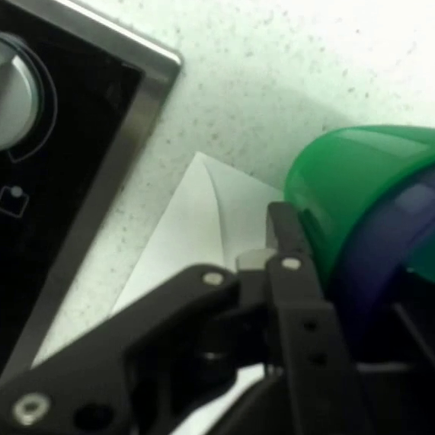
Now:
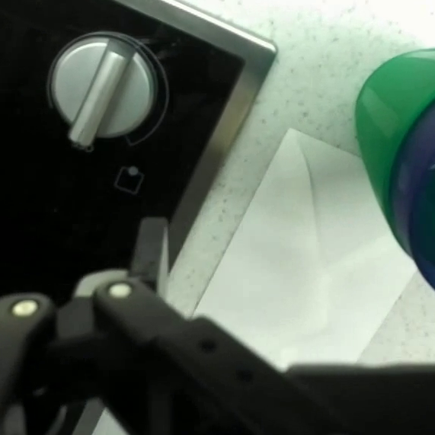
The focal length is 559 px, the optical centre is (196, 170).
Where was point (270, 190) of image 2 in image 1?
[175, 218]
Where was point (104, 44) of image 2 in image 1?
out of view
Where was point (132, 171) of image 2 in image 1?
[15, 191]
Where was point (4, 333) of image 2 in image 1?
on the gripper
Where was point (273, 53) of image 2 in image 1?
[179, 66]
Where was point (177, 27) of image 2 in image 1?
[66, 29]
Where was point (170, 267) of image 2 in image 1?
[60, 298]
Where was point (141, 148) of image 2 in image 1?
[26, 164]
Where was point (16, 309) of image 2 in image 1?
on the gripper
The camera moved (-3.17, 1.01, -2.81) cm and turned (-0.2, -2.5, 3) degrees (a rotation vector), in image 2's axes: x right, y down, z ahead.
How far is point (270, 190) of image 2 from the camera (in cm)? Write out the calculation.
Same point in image 1: (175, 218)
Lens distortion: small
With the camera's turn undone = (175, 218) rotated by (0.2, 2.5, -3) degrees = (202, 216)
Parallax in x = 202 - 270 = -68 px
Pixels from centre = 202 - 196 = 6 px
Depth = (focal length * move right - pixels from centre * move ahead) / parallax = (559 * (-3.17) - 6 * (-2.81)) / (-68) = (-1772.03 - (-16.86)) / (-68) = -1755.17 / (-68) = 25.8 cm
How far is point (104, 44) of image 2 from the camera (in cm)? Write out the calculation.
Same point in image 1: out of view, so can't triangulate
Depth by eye: about 22.0 cm
